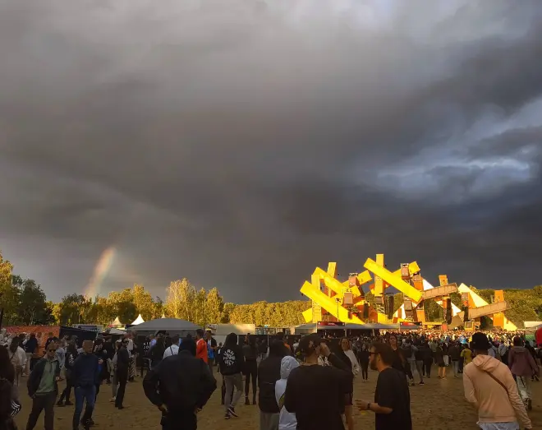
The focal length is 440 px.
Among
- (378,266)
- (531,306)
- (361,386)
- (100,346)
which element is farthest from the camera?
(531,306)

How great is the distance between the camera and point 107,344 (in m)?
15.4

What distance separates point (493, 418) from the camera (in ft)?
13.9

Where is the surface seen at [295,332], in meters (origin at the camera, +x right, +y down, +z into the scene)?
(2.00, 9.71, 36.34)

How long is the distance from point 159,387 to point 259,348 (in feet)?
58.1

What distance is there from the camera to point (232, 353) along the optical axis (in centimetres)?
994

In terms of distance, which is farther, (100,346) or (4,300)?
(4,300)

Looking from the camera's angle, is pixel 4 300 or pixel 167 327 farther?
pixel 4 300

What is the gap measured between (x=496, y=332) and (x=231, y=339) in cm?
4272

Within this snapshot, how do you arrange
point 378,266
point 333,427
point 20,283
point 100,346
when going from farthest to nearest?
1. point 20,283
2. point 378,266
3. point 100,346
4. point 333,427

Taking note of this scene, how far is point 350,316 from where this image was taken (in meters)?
53.4

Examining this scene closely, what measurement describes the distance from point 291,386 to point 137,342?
2325 cm

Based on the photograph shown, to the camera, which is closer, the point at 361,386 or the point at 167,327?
the point at 361,386

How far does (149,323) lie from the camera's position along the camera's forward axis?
2250 cm

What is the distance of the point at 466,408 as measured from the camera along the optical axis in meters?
12.0

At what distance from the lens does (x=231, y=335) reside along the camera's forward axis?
956cm

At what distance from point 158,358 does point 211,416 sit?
326 cm

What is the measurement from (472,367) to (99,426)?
8451mm

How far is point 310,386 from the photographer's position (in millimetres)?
3711

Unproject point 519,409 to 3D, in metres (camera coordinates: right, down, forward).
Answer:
(2.39, 1.87, 4.23)

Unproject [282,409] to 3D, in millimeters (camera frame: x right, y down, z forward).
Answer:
(133, 2169, 4922)

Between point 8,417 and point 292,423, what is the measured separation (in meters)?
2.82

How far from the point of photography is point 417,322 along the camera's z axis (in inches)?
1960
